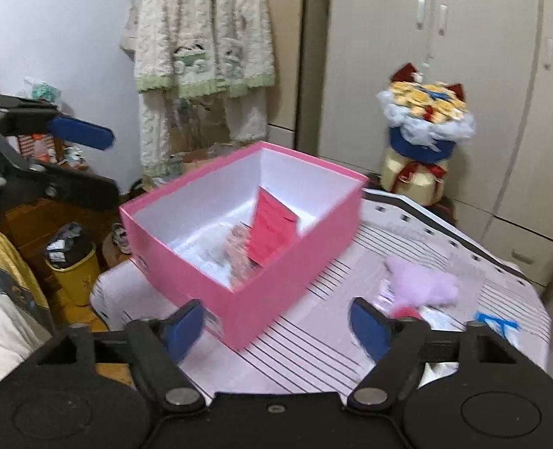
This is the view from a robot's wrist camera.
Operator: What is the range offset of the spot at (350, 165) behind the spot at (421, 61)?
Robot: about 31.8 cm
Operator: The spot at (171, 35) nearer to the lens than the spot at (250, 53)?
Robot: yes
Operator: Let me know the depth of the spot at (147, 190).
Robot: about 164.3 cm
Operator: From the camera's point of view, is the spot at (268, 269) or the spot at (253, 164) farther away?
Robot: the spot at (253, 164)
